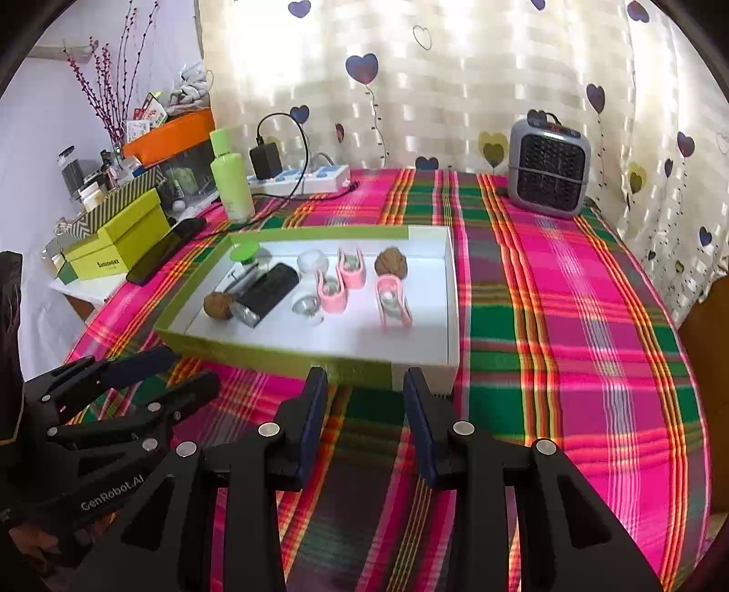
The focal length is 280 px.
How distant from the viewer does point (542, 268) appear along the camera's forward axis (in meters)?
0.24

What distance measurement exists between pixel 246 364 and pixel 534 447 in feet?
0.60

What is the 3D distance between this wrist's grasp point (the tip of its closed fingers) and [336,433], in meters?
0.05

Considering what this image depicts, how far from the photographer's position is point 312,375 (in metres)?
0.11

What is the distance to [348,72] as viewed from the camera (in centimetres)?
37.8

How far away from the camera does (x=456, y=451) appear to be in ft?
0.23

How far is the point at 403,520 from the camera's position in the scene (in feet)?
0.38

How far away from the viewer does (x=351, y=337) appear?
8.21 inches

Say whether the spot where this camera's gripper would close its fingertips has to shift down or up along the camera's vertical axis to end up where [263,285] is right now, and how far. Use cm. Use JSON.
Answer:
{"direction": "up", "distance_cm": 5.4}

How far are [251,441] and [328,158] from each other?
536 mm

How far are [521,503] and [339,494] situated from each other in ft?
0.34

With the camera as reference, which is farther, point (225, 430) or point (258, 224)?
point (258, 224)

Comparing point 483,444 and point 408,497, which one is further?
point 408,497

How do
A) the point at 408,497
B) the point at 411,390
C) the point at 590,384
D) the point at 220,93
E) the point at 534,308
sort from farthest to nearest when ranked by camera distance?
the point at 220,93 → the point at 534,308 → the point at 590,384 → the point at 408,497 → the point at 411,390

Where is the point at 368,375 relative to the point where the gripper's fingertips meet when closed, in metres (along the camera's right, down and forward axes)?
(0.002, 0.005, 0.033)

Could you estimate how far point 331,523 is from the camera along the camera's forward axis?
0.12 meters

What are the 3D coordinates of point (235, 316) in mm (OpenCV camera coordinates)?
(-114, 10, 233)

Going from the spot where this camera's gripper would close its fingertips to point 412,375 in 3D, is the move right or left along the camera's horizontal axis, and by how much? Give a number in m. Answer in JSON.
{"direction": "right", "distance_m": 0.019}

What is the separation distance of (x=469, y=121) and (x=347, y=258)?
0.41 m

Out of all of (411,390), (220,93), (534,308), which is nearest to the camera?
(411,390)

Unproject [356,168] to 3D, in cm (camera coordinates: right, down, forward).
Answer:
(-1.4, -28.3, 53.2)

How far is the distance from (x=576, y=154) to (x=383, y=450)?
389 millimetres

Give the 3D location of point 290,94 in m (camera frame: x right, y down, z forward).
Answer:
(-0.152, -0.446, 0.456)

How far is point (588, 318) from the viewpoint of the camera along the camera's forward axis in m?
0.19

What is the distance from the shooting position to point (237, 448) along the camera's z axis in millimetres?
67

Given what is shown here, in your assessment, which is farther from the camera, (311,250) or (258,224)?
(258,224)

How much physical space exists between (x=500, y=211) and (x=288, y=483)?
0.38 m
